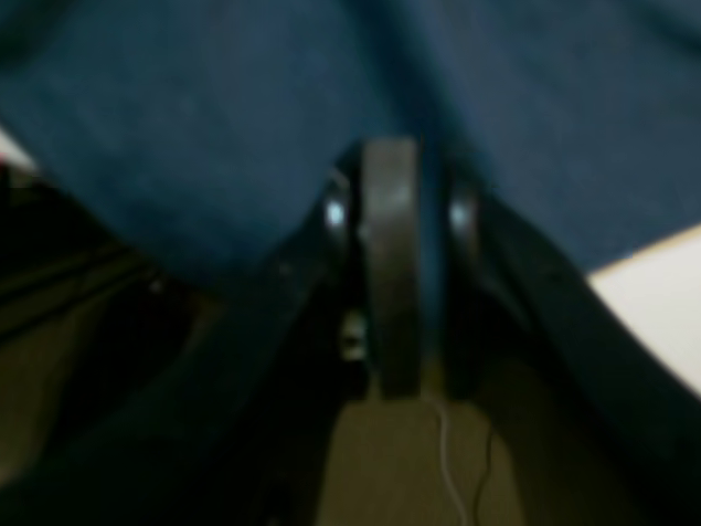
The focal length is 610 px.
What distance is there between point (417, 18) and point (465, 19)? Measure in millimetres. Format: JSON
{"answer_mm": 13}

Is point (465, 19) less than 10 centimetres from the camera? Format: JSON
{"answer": false}

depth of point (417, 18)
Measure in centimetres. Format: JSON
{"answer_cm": 13.3}

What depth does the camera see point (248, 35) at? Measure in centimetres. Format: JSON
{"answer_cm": 13.8}

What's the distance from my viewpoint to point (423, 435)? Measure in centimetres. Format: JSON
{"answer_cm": 96.1}

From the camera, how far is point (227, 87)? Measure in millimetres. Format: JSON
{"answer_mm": 138}

